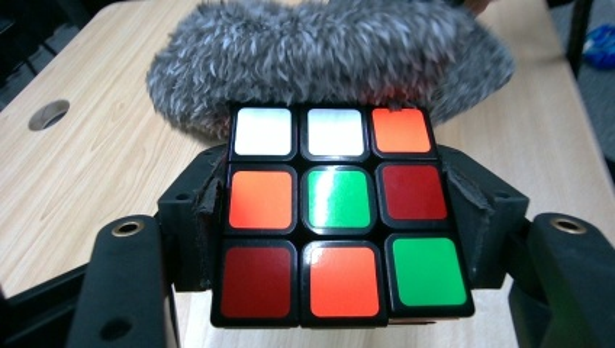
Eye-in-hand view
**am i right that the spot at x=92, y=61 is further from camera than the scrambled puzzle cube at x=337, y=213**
Yes.

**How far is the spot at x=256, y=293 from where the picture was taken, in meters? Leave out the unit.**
0.075

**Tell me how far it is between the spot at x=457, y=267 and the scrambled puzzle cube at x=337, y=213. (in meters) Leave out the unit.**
0.032

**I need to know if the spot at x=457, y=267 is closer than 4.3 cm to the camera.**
No.

